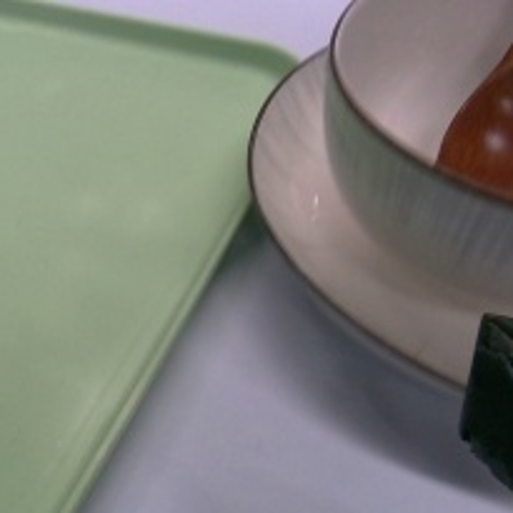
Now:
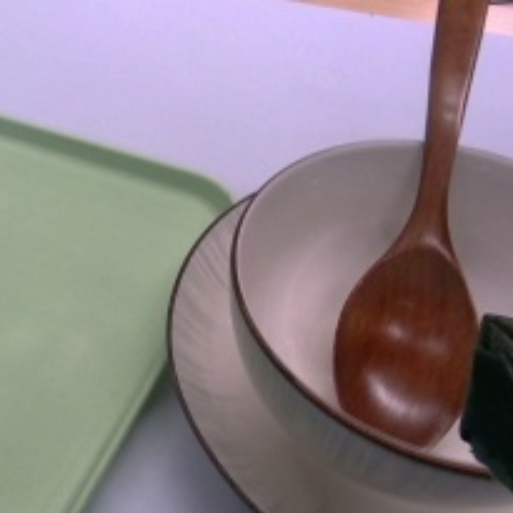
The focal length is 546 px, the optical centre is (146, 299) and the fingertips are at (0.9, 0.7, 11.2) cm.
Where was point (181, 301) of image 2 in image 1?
[259, 150]
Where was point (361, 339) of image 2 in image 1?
[470, 163]
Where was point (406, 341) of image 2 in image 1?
out of view
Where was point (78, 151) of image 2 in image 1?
[130, 32]
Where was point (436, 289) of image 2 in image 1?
out of view
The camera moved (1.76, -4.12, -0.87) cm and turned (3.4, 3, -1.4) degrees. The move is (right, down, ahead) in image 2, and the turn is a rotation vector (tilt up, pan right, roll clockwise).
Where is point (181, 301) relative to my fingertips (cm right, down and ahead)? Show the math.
Match in image 1: (259, 150)
Lens distortion: small
Without the rotation = (259, 150) rotated by (-3.4, -3, 1.4) degrees = (231, 188)
Disparity in y = 188 − 301 = -113 px
Pixels from centre = 188 − 299 = -111 px
Depth = (focal length × move down − pixels from centre × move ahead) ÷ disparity = (546 × (-4.12) − (-111) × (-0.87)) ÷ (-113) = (-2249.52 − 96.57) ÷ (-113) = -2346.09 ÷ (-113) = 20.8 cm
Right of the camera = (x − centre x) × depth ÷ focal length = (181 − 146) × 20.8 ÷ 546 = 1.3 cm
Down from the camera = (y − centre y) × depth ÷ focal length = (301 − 299) × 20.8 ÷ 546 = 0.1 cm
Offset = (right, down, depth) − fingertips = (1.3, 0.1, 20.8) − (0.9, 0.7, 11.2) = (0.4, -0.6, 9.6) cm
Between the fingers? no
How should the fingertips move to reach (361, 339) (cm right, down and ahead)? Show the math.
Match in image 1: (470, 163)
Lens distortion: small
Without the rotation = (470, 163) rotated by (-3.4, -3, 1.4) degrees = (432, 208)
Disparity in y = 208 − 339 = -131 px
Pixels from centre = 208 − 299 = -91 px
Depth = (focal length × move down − pixels from centre × move ahead) ÷ disparity = (546 × (-4.12) − (-91) × (-0.87)) ÷ (-131) = (-2249.52 − 79.17) ÷ (-131) = -2328.69 ÷ (-131) = 17.8 cm
Right of the camera = (x − centre x) × depth ÷ focal length = (361 − 146) × 17.8 ÷ 546 = 7.0 cm
Down from the camera = (y − centre y) × depth ÷ focal length = (339 − 299) × 17.8 ÷ 546 = 1.3 cm
Offset = (right, down, depth) − fingertips = (7.0, 1.3, 17.8) − (0.9, 0.7, 11.2) = (6.1, 0.6, 6.6) cm
Between the fingers? no
